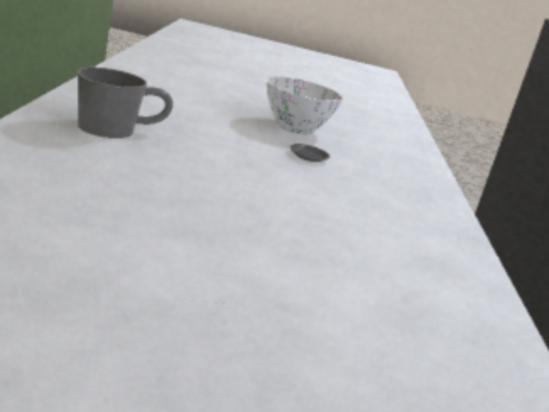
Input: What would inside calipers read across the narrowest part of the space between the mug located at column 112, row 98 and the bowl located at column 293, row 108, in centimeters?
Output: 16.8
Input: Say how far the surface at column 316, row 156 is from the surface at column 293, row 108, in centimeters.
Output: 8.5
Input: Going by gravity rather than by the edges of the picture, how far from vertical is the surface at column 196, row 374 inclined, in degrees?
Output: 90
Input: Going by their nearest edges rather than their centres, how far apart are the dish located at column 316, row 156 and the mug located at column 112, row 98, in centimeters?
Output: 15.4
